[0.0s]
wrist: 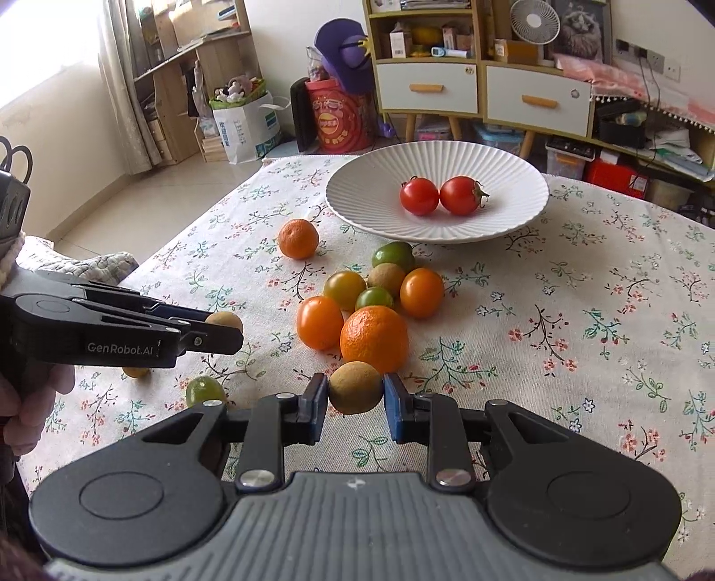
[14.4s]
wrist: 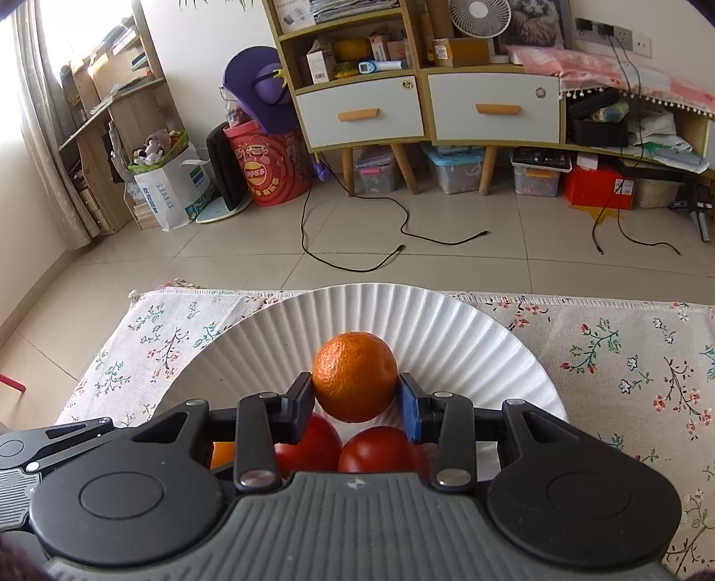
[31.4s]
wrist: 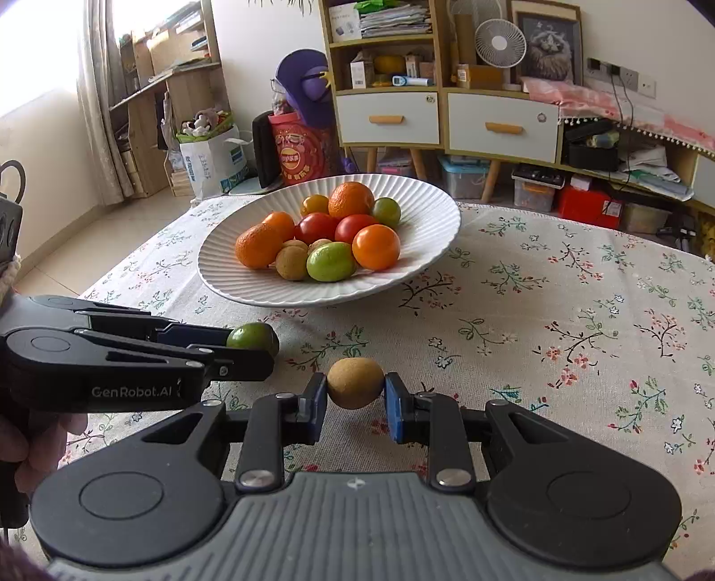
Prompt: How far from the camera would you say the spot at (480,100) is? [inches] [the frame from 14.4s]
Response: 27.5

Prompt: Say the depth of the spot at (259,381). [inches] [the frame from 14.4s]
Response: 7.1

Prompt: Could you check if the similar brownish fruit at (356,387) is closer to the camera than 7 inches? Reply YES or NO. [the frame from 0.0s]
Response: YES

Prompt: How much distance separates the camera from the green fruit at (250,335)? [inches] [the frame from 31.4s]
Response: 7.2

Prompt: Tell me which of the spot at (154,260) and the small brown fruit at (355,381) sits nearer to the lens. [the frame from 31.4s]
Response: small brown fruit at (355,381)

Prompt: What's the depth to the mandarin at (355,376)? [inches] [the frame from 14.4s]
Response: 4.8

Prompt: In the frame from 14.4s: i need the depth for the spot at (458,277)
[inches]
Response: 28.2

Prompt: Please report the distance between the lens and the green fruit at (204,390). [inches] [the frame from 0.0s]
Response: 7.1

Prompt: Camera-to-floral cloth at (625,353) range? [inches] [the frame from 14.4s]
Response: 6.1

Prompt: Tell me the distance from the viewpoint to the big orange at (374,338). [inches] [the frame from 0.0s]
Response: 7.0

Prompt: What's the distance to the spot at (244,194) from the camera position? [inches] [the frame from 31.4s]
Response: 53.5

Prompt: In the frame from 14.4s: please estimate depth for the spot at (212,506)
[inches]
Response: 1.8

